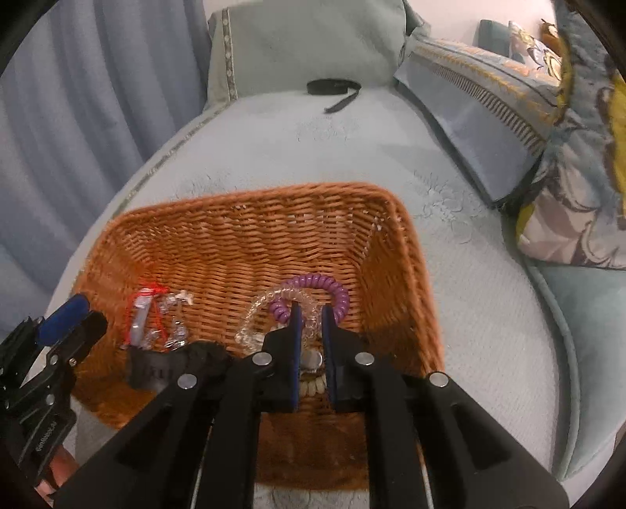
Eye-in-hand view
Tell me if the black strap at pixel column 333, row 88 is nearer to the camera than 130 centimetres.
(1) Yes
(2) No
1
Tell me if the pale blue-green sofa seat at pixel column 469, row 297 is nearer to the camera than 33 centimetres.
(1) Yes
(2) No
1
Tell me if the wicker basket at pixel column 242, row 219 is nearer to the camera than 15 centimetres.
(1) Yes
(2) No
2
Tell me if the surface at column 269, row 291 is nearer to the camera than 10 centimetres.
(1) Yes
(2) No
2
Tell me if the black watch at pixel column 176, row 363 is nearer to the camera than 5 centimetres.
(1) Yes
(2) No
2
Tell me if the surface at column 264, row 78 is nearer to the camera than 100 centimetres.
(1) No
(2) Yes
2
